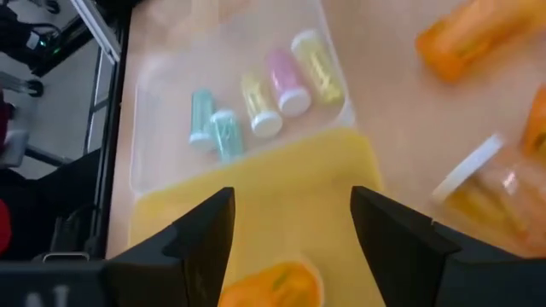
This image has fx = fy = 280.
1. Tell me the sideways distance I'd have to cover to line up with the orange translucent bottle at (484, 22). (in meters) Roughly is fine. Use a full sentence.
Centering the tool tip on the orange translucent bottle at (484, 22) calls for a sideways translation of 0.11 m right.
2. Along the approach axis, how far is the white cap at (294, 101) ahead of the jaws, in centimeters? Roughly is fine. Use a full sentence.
Only counting the approach direction, the white cap at (294, 101) is forward of the fingertip plane by 13 cm.
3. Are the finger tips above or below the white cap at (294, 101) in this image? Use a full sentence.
In the image, the finger tips are below the white cap at (294, 101).
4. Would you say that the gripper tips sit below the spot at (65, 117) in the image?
Yes.
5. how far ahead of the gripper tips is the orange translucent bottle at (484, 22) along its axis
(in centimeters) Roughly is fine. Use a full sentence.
Counting only the direction the gripper points, the orange translucent bottle at (484, 22) is ahead of the jaw tips by 8 cm.
